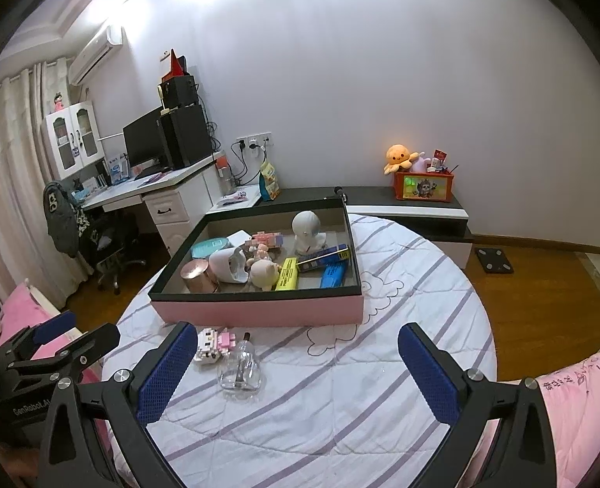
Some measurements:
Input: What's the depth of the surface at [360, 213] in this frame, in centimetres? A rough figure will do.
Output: Approximately 115 centimeters
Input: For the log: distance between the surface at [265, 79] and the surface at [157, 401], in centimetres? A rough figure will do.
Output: Approximately 155 centimeters
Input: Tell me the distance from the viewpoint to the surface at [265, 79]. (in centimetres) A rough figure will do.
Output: Approximately 119 centimeters
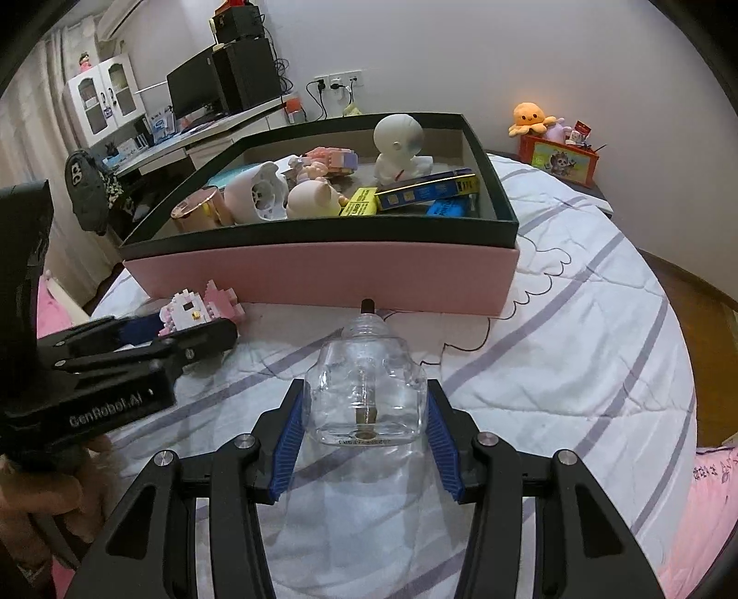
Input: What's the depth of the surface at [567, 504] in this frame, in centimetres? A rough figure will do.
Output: Approximately 4 centimeters
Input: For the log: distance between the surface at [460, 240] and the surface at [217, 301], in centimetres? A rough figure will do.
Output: Approximately 14 centimeters
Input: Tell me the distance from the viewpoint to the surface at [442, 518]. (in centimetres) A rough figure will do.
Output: Approximately 9 centimeters
